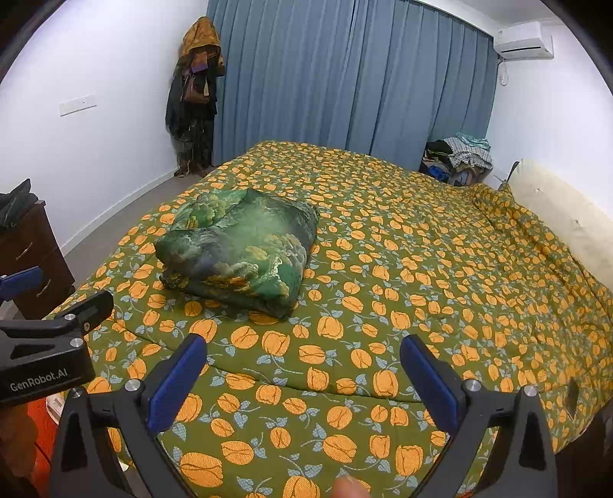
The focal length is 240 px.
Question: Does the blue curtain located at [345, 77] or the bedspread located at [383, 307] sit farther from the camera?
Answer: blue curtain

